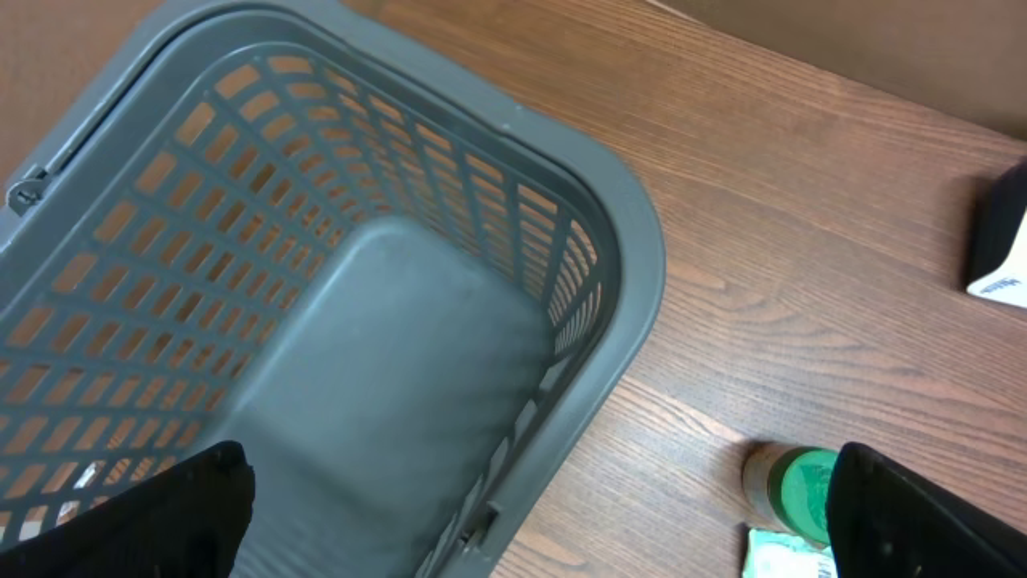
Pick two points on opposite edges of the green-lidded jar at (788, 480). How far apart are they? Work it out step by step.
Actual size ≈ 5.8 cm
Opposite edges: (784, 527), (791, 447)
Apparent size = √((791 - 784)² + (527 - 447)²) = 80 px
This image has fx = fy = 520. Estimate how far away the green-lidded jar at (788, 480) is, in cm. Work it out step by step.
Depth = focal length · actual size / apparent size = 520 · 5.8 / 80 = 37.7 cm
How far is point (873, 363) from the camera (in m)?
0.47
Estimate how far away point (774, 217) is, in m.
0.51
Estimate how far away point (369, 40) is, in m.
0.26
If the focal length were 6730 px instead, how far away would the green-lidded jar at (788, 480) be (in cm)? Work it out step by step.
Depth = focal length · actual size / apparent size = 6730 · 5.8 / 80 = 487.9 cm
